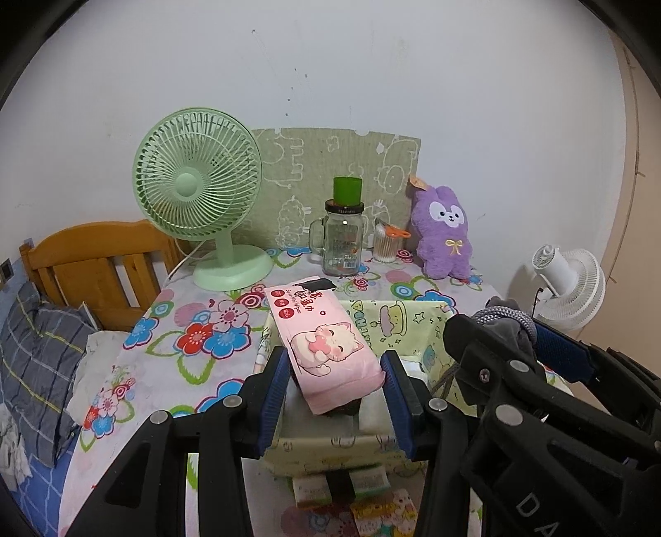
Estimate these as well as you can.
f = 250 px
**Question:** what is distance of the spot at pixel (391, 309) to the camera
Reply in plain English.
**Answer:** In this image, the depth of the spot at pixel (391, 309) is roughly 0.27 meters.

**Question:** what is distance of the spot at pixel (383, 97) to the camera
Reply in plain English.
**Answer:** In this image, the depth of the spot at pixel (383, 97) is roughly 0.43 meters.

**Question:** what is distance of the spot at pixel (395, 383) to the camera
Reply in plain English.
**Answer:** In this image, the depth of the spot at pixel (395, 383) is roughly 0.09 meters.

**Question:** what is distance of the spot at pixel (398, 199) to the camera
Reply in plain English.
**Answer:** In this image, the depth of the spot at pixel (398, 199) is roughly 0.57 meters.

